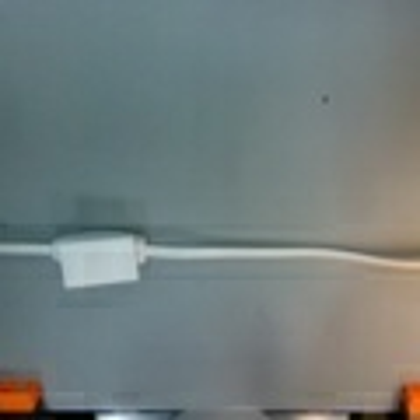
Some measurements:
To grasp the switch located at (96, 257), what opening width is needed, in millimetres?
Roughly 34 millimetres.
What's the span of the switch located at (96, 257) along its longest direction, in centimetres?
Roughly 5.0 centimetres.
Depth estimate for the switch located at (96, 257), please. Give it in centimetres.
Roughly 31.9 centimetres.
